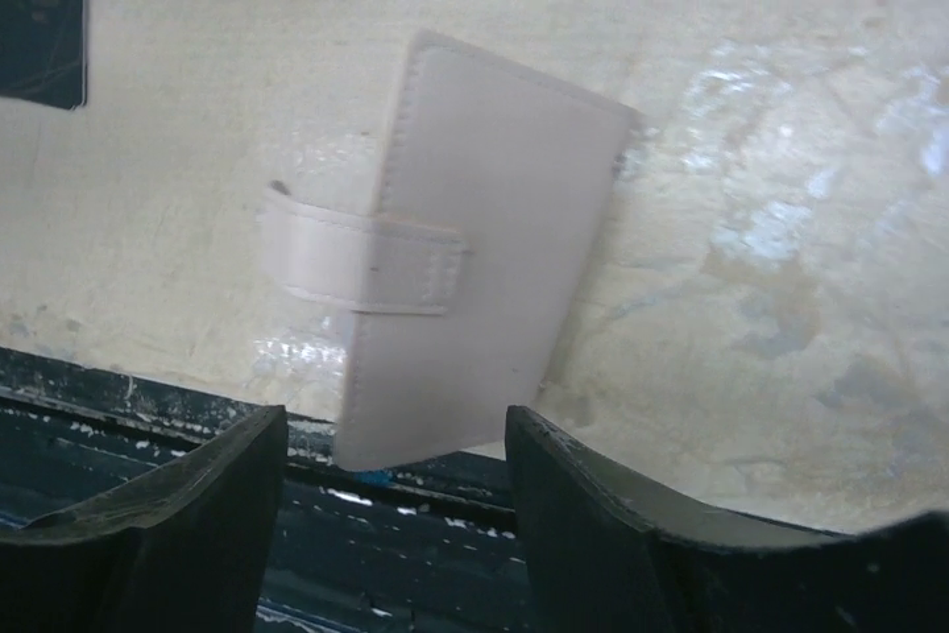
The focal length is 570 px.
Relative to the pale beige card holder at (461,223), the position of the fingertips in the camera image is lower.
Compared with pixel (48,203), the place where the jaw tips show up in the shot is lower.
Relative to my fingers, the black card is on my left.
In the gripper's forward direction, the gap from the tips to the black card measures 17.0cm.
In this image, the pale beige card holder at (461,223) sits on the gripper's right.
